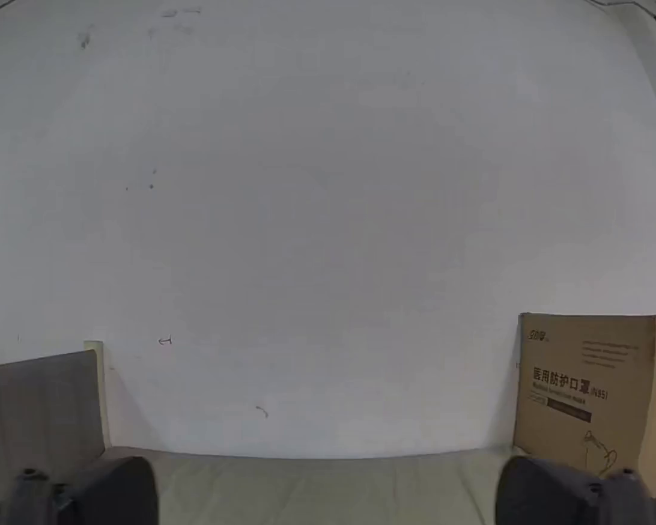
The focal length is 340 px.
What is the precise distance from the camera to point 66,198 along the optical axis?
1096mm

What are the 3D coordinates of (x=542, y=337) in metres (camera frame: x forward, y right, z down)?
(0.988, 0.724, 0.232)

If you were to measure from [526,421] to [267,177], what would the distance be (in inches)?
49.37

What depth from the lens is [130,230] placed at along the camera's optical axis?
1.089 m

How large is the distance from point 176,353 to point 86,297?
423 millimetres

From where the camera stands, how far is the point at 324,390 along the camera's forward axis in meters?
1.044

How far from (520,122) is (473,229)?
0.567 meters

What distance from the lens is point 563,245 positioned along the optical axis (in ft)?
3.823

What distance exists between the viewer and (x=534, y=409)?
957mm

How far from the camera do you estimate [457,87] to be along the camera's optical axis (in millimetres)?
1240

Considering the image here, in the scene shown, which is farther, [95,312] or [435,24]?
[435,24]

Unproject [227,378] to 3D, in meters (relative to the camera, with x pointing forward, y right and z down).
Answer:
(1.033, -0.327, 0.370)

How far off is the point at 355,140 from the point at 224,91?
54.1 cm

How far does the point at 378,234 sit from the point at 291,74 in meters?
0.716

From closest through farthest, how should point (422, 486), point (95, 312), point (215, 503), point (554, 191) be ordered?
point (215, 503) < point (422, 486) < point (95, 312) < point (554, 191)

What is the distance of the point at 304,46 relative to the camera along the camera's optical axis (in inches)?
48.59

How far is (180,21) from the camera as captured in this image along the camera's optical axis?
4.089 ft

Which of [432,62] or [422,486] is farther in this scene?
[432,62]

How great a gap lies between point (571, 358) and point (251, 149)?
124.1 centimetres

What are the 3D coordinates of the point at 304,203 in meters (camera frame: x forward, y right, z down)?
(1.133, -0.079, -0.199)

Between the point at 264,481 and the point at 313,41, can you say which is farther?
the point at 313,41

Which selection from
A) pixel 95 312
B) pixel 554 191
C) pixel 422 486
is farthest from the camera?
pixel 554 191

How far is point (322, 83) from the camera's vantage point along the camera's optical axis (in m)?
1.208
